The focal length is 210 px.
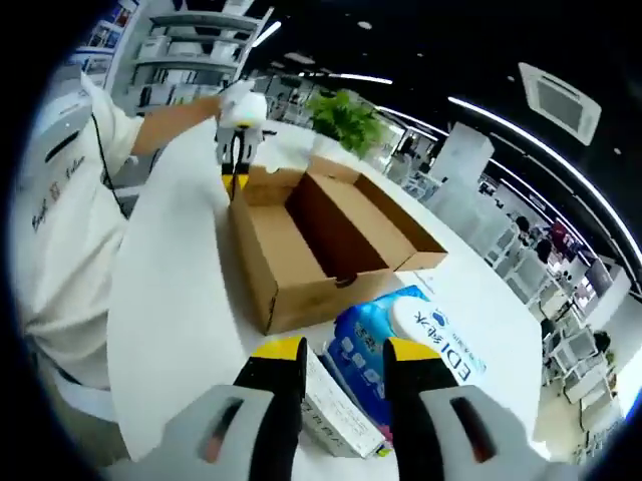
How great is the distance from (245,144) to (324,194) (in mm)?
173

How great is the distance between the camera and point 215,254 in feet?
0.913

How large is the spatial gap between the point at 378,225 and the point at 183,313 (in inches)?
13.23

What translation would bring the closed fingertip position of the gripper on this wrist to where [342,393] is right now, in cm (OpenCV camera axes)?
(-0.7, 6.8, 1.5)

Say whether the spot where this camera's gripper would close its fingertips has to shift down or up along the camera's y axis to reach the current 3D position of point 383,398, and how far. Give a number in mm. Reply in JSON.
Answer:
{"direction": "down", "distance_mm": 77}

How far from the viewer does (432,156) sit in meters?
4.688

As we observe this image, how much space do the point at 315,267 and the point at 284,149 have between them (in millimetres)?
723

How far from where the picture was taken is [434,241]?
0.373m

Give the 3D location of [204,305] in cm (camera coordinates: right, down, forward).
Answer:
(-16.1, 7.4, 21.0)

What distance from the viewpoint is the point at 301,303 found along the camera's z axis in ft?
0.685

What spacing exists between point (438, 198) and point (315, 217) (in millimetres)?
914

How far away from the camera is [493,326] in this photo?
0.424m

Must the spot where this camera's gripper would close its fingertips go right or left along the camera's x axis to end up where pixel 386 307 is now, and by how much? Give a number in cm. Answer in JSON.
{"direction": "right", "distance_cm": 3.1}

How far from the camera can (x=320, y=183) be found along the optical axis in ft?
1.318

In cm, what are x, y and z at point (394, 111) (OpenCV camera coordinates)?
(146.5, -339.5, 450.7)

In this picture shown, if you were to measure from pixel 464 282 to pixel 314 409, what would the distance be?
582mm

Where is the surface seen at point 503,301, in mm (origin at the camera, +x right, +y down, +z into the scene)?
(603, 208, 575)

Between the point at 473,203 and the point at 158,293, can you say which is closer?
the point at 158,293

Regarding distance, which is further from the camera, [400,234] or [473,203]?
[473,203]

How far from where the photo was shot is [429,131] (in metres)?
4.442

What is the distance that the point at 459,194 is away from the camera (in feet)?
3.233

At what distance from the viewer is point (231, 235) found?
32.2 cm

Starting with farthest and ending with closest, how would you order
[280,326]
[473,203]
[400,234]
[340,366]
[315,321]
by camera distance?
[473,203] > [400,234] > [315,321] > [280,326] > [340,366]

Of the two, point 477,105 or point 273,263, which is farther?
point 477,105

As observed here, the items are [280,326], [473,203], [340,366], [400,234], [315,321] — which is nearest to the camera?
[340,366]

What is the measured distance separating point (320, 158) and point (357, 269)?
0.264 meters

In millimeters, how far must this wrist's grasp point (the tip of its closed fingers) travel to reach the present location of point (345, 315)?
50
